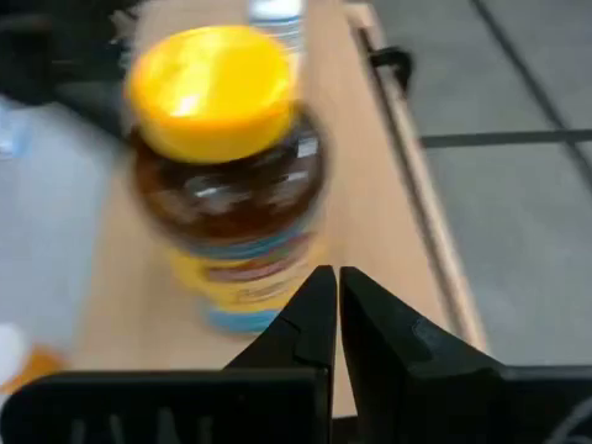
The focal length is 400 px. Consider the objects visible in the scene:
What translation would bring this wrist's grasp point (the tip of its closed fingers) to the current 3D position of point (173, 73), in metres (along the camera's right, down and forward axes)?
(-0.048, -0.060, 0.006)

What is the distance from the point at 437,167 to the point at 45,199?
53.34 inches

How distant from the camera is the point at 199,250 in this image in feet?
0.436

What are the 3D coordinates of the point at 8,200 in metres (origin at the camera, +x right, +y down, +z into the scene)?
(-0.320, -0.024, 0.449)

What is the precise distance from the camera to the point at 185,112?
0.106 m

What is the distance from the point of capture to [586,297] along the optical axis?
121.5cm

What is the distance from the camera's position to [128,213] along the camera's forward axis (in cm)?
25.8

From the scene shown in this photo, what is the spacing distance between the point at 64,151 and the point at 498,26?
227.5 cm

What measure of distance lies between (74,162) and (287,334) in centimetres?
49.9

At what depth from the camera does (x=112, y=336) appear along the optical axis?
0.214m

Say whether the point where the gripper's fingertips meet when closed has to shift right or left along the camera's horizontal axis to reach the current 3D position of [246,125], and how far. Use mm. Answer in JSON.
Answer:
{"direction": "left", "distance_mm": 26}

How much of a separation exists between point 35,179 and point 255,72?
45.5cm

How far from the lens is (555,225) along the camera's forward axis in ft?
4.479

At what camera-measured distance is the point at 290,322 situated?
73 mm

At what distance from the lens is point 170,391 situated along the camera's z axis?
34 mm

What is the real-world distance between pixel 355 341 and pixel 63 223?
435 millimetres

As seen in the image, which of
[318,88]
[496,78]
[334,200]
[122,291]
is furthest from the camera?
[496,78]

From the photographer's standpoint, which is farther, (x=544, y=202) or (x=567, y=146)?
(x=567, y=146)

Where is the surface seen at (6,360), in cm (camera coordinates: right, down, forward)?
(-20.4, 9.8, 28.5)

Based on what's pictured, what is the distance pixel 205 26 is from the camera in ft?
1.246

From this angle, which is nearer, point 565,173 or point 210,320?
point 210,320

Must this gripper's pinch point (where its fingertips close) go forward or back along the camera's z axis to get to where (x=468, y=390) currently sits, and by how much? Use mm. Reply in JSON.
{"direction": "back", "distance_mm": 68}

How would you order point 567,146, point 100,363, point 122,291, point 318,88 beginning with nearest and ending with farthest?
point 100,363
point 122,291
point 318,88
point 567,146

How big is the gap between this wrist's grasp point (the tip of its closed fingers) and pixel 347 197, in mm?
163

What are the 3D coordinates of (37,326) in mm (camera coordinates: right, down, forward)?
(-236, 95, 369)

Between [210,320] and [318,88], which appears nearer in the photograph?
[210,320]

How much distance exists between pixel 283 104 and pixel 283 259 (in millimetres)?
57
